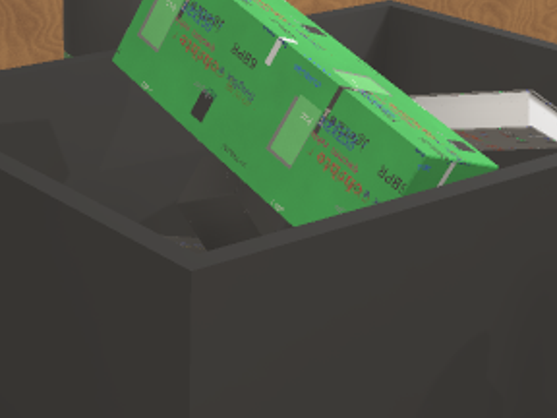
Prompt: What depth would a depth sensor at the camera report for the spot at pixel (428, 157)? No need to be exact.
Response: 70 cm.

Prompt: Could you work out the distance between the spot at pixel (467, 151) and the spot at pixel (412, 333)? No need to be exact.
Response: 11 cm.

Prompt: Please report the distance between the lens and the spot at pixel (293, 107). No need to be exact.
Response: 75 cm.

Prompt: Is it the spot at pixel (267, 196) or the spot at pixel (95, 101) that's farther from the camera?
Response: The spot at pixel (95, 101).

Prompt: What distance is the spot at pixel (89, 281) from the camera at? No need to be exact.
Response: 65 cm.

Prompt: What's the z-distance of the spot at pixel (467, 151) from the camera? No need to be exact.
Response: 74 cm.

